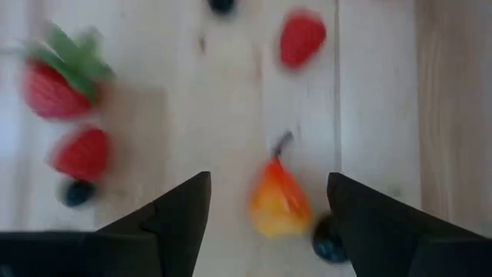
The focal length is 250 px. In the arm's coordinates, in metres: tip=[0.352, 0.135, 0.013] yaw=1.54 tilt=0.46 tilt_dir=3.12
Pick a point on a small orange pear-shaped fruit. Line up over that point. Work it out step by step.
Small orange pear-shaped fruit: pixel (278, 203)
Spot straight below the gripper: (269, 180)
Offset right in the picture ~ 0.004 m
Offset up in the picture ~ -0.010 m
Picture right, in the arm's axes = (cos(yaw), sin(yaw)) = (cos(1.54), sin(1.54)) = (0.031, 1.000)
Picture up, in the arm's axes = (-sin(yaw), cos(yaw)) = (-1.000, 0.031)
Move = offset right * picture right + offset up * picture up = 0.004 * (0.031, 1.000) + (-0.010) * (-1.000, 0.031) = (0.010, 0.004) m
Target = tip + move = (0.352, 0.135) + (0.010, 0.004) = (0.362, 0.139) m
Distance to move = sqrt(0.010**2 + 0.004**2) = 0.011 m
Lined up before the move (within 0.02 m)? 0.011 < 0.02, so yes
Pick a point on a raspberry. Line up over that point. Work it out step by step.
Raspberry: pixel (302, 38)
Spot straight below the gripper: (269, 180)
Offset right in the picture ~ 0.019 m
Offset up in the picture ~ 0.074 m
Picture right, in the arm's axes = (cos(yaw), sin(yaw)) = (cos(1.54), sin(1.54)) = (0.031, 1.000)
Picture up, in the arm's axes = (-sin(yaw), cos(yaw)) = (-1.000, 0.031)
Move = offset right * picture right + offset up * picture up = 0.019 * (0.031, 1.000) + 0.074 * (-1.000, 0.031) = (-0.073, 0.021) m
Target = tip + move = (0.352, 0.135) + (-0.073, 0.021) = (0.279, 0.156) m
Distance to move = sqrt((-0.073)**2 + 0.021**2) = 0.076 m
Lined up before the move (within 0.02 m)? 0.076 >= 0.02, so no
